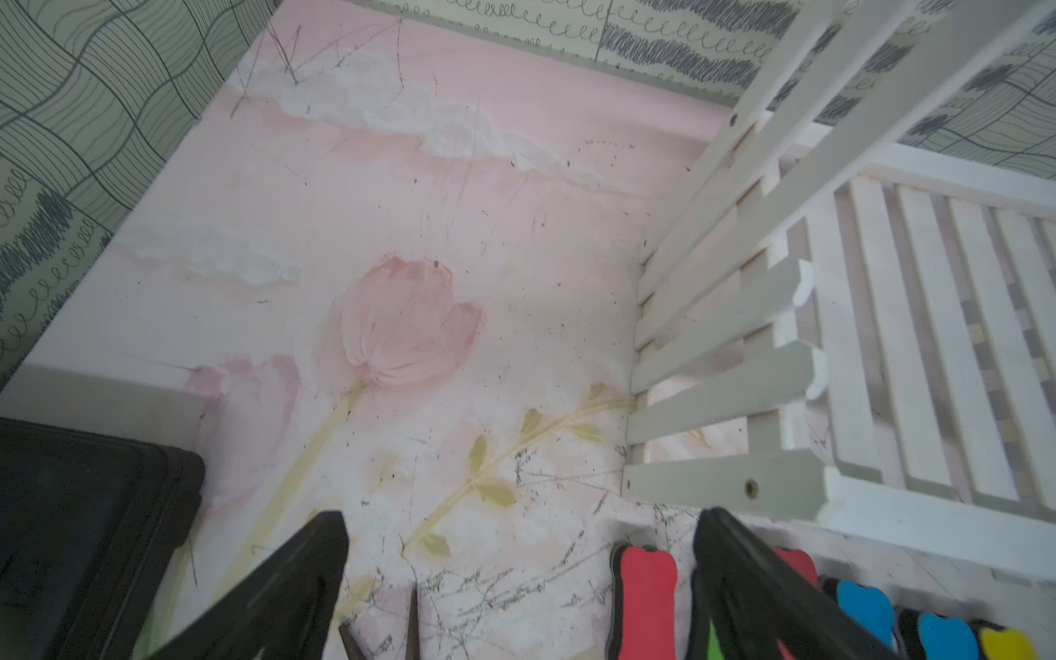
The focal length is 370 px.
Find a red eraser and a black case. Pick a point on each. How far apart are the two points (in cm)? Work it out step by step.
Red eraser: at (646, 594), depth ≈ 23.1 cm
Black case: at (85, 543), depth ≈ 17.6 cm
Difference across the image ≈ 29.3 cm
Depth difference = 23.1 - 17.6 = 5.5 cm
Total distance = sqrt(difference across the image^2 + depth difference^2) = sqrt(29.3^2 + 5.5^2) = 29.8 cm
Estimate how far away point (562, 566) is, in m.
0.25
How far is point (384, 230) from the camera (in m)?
0.33
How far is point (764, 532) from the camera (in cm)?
27.1
